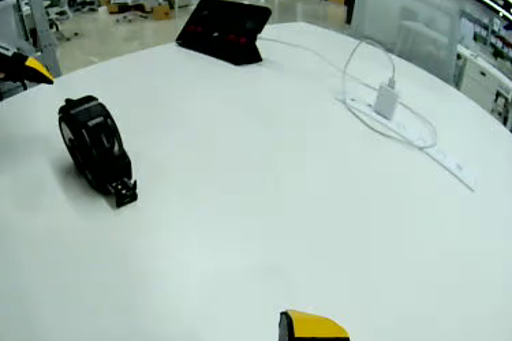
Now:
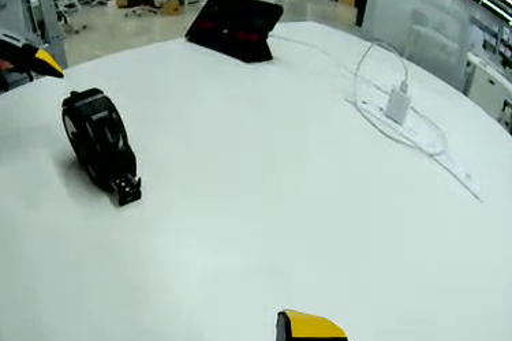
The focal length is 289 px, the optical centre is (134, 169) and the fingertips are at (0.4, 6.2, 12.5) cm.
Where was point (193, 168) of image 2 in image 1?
[187, 170]
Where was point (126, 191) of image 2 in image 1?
[123, 194]
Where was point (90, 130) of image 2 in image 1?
[87, 136]
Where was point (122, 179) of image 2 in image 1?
[118, 182]
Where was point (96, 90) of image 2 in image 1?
[91, 97]
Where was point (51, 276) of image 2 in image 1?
[51, 277]
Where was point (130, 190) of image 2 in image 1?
[126, 192]
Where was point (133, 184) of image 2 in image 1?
[130, 187]
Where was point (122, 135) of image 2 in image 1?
[117, 140]
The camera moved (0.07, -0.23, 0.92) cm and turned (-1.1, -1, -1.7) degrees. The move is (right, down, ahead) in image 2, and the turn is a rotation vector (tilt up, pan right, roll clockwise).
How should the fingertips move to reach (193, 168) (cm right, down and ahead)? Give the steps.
Same point in image 1: (187, 170)
Lens distortion: small
With the camera's turn undone = (187, 170) rotated by (1.1, 1, 1.7) degrees = (192, 166)
Disparity in y = 166 − 168 = -2 px, too small to triangulate
Estimated depth ≈ 29.7 cm
Right of the camera = (x − centre x) × depth ÷ focal length = (193 − 134) × 29.7 ÷ 289 = 6.1 cm
Down from the camera = (y − centre y) × depth ÷ focal length = (168 − 169) × 29.7 ÷ 289 = -0.1 cm
Offset = (right, down, depth) − fingertips = (6.1, -0.1, 29.7) − (0.4, 6.2, 12.5) = (5.7, -6.3, 17.2) cm
Would the fingertips close on that exact spot? no
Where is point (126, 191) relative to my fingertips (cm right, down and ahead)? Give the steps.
Same point in image 1: (123, 194)
Lens distortion: small
With the camera's turn undone = (123, 194) rotated by (1.1, 1, 1.7) degrees = (127, 188)
Disparity in y = 188 − 191 = -3 px, too small to triangulate
Estimated depth ≈ 26.6 cm
Right of the camera = (x − centre x) × depth ÷ focal length = (126 − 134) × 26.6 ÷ 289 = -0.7 cm
Down from the camera = (y − centre y) × depth ÷ focal length = (191 − 169) × 26.6 ÷ 289 = 2.0 cm
Offset = (right, down, depth) − fingertips = (-0.7, 2.0, 26.6) − (0.4, 6.2, 12.5) = (-1.1, -4.2, 14.1) cm
Would the fingertips close on that exact spot? no
